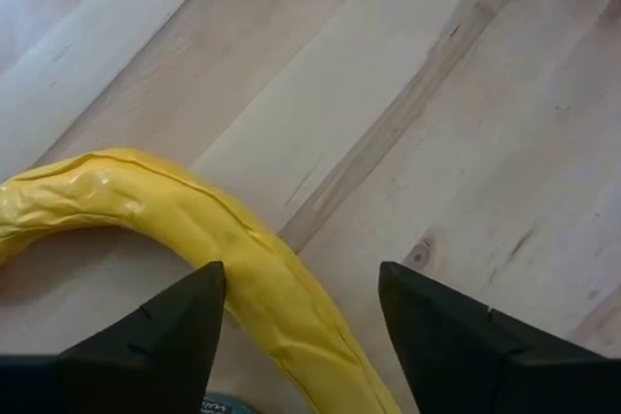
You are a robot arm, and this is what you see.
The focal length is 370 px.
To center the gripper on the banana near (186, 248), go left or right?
Relative to the gripper, the banana near (186, 248) is on the left.

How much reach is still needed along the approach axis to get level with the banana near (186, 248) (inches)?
Moving straight along its axis, the tool tip reaches the level of the banana near (186, 248) after 0.3 in.

